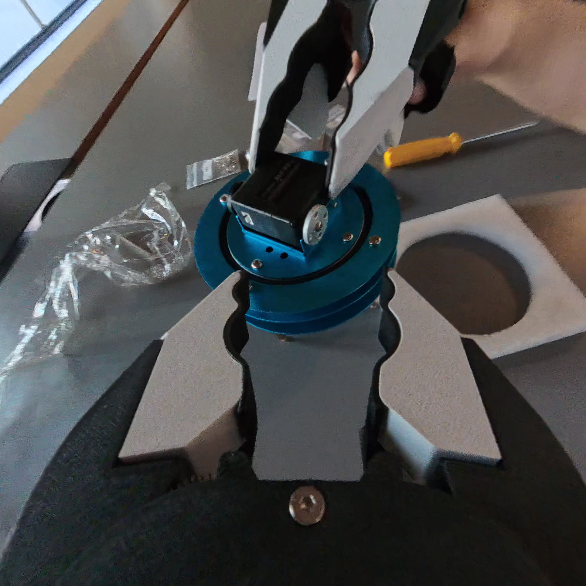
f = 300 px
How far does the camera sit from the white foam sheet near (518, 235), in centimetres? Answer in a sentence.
Relative to the camera, the white foam sheet near (518, 235) sits at a depth of 20.5 centimetres.
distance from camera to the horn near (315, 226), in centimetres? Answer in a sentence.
The horn near (315, 226) appears at a camera distance of 14.4 centimetres.
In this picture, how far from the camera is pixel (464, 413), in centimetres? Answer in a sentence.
In this image, the depth of pixel (464, 413) is roughly 6.5 centimetres.
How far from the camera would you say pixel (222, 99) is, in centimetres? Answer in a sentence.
Pixel (222, 99) has a depth from the camera of 41.5 centimetres.
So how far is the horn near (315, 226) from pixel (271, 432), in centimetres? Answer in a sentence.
The real-world distance between the horn near (315, 226) and pixel (271, 432) is approximately 13.1 centimetres.
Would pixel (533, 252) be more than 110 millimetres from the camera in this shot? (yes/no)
yes
